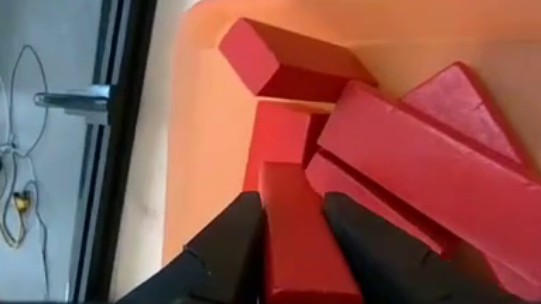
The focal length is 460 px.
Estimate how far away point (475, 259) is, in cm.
15.3
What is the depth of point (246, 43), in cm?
15.1
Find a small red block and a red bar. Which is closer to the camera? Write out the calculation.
Small red block: at (331, 178), depth ~ 17.3 cm
Red bar: at (482, 195), depth ~ 13.9 cm
Depths: 13.9 < 17.3
Closer: red bar
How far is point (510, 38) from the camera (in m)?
0.166
